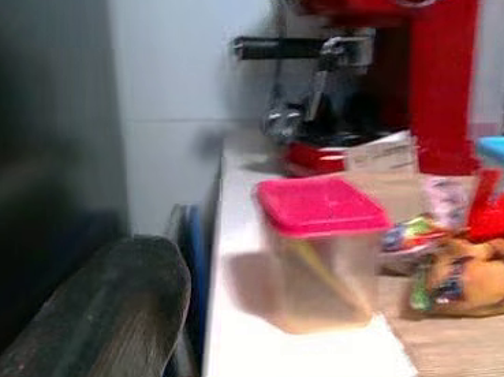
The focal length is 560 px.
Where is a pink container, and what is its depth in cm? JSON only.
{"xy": [325, 227], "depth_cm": 26.7}
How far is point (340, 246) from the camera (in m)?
0.27
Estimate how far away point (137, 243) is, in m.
0.09
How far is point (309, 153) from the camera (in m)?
0.58
